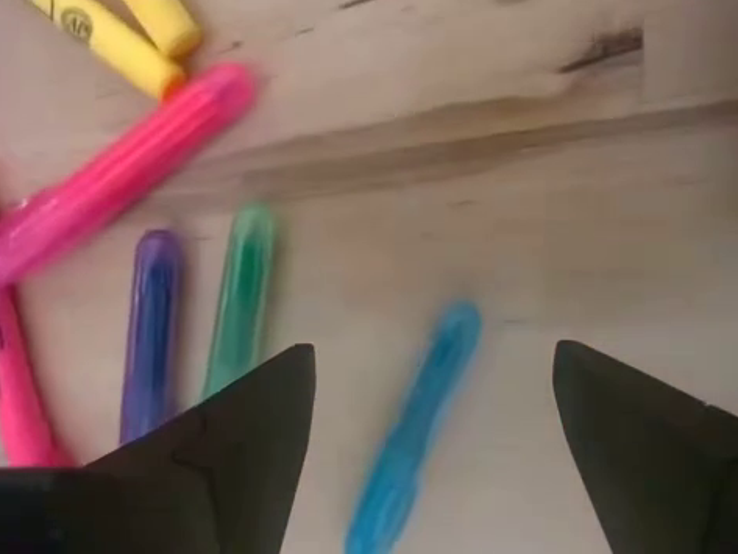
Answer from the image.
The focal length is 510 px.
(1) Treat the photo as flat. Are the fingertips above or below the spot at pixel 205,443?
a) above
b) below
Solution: a
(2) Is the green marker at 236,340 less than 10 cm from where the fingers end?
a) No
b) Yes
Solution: b
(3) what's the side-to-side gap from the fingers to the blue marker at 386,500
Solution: 1.2 cm to the left
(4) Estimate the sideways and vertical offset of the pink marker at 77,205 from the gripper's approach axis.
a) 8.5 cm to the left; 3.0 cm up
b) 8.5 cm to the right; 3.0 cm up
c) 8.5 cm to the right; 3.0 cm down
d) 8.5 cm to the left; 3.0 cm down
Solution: a
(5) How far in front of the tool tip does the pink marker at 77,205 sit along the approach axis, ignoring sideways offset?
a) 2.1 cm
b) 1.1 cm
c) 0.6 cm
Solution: a
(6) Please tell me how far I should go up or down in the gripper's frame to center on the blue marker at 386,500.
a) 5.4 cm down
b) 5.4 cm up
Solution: a
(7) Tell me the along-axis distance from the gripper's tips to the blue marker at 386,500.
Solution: 1.6 cm
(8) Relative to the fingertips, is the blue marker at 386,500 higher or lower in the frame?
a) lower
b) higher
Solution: a
